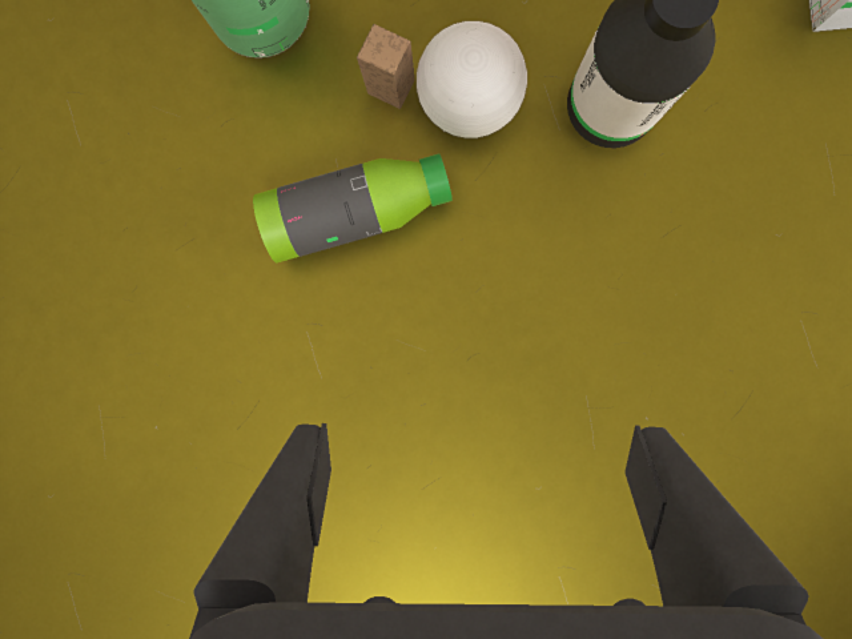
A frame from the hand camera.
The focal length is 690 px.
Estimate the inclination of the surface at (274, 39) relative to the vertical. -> 0 degrees
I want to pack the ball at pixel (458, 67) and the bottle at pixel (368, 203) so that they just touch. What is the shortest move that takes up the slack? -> 1.4 cm
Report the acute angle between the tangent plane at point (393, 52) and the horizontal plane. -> 1 degree
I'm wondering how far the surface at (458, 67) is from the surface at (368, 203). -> 9.2 cm
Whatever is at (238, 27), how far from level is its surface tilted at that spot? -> 90 degrees
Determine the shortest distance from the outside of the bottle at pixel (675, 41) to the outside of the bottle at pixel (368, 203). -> 9.0 cm
